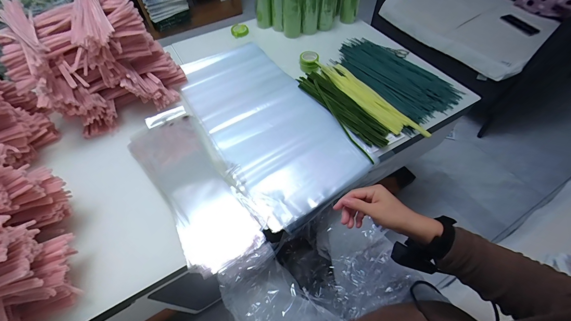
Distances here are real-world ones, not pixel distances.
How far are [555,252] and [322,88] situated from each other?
74.7 centimetres

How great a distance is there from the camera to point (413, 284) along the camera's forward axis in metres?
0.536

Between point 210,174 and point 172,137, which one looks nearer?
point 210,174

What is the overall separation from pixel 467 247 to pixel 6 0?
1123mm

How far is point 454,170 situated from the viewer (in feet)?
4.132

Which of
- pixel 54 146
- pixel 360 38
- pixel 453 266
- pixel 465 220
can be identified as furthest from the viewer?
pixel 465 220

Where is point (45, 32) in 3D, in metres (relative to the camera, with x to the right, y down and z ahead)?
(-0.598, -0.318, 0.633)

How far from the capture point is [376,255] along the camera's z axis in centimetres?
57.3

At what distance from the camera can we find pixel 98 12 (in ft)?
1.904

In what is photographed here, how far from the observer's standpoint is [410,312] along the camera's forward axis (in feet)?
1.536

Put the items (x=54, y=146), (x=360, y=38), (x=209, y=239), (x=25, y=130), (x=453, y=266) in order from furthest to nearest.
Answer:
(x=360, y=38)
(x=54, y=146)
(x=25, y=130)
(x=209, y=239)
(x=453, y=266)

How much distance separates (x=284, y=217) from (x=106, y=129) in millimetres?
544

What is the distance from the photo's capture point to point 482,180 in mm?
1239

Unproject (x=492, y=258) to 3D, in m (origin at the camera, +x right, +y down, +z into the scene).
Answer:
(0.306, 0.144, 0.376)

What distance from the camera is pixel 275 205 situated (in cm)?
55.1

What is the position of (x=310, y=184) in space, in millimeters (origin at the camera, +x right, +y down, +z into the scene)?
(58, 57, 589)

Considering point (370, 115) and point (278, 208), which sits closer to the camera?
point (278, 208)

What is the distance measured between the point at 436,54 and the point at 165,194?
1.406 m

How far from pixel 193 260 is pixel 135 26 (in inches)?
22.23

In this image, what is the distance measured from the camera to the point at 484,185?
1228mm

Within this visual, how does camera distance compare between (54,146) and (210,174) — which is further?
(54,146)

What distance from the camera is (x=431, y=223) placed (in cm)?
39.2

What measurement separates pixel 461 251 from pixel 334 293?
11.56 inches
